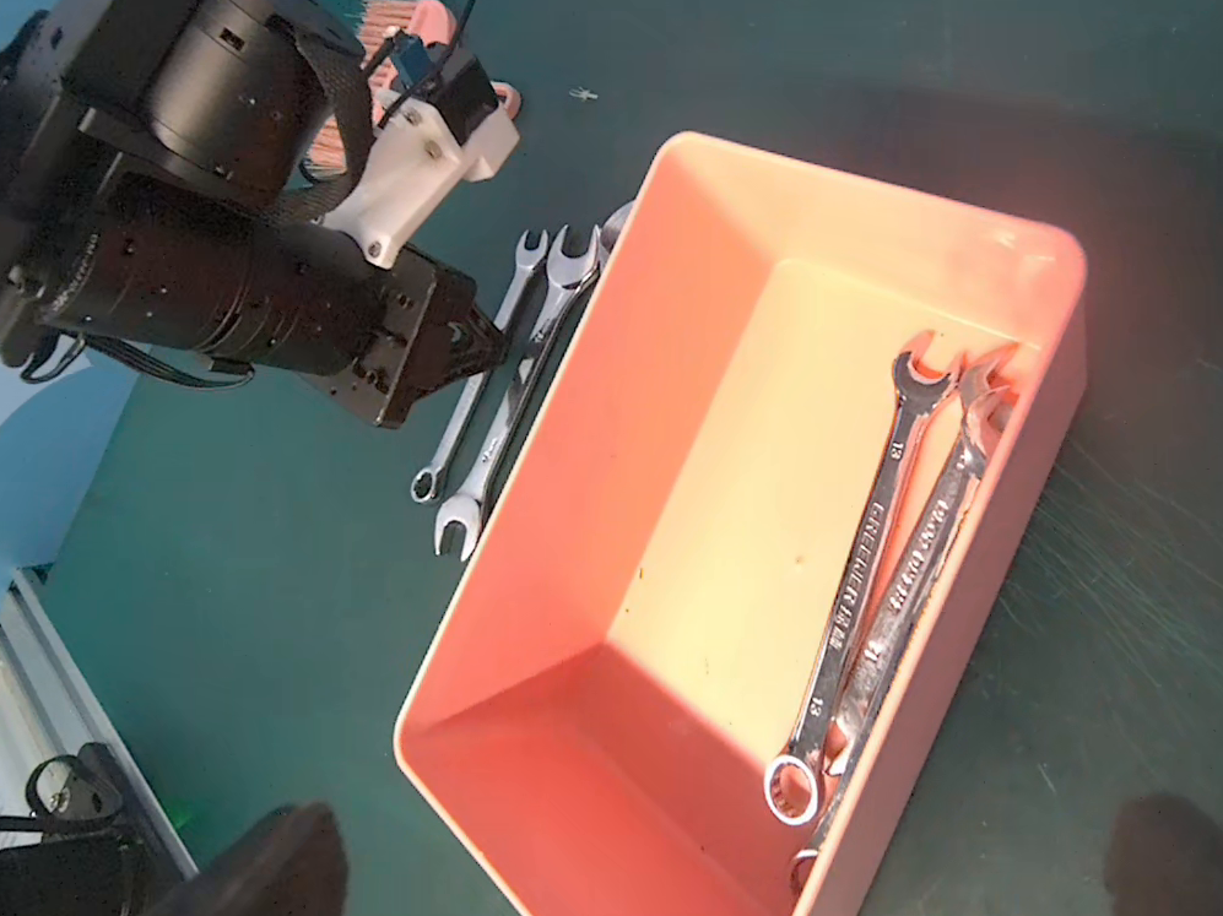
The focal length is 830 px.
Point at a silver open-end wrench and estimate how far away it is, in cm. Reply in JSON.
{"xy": [571, 266], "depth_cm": 42.2}
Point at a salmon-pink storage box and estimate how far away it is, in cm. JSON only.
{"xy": [595, 721], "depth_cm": 34.5}
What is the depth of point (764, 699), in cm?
31.2
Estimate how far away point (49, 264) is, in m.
0.25
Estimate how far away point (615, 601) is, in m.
0.35
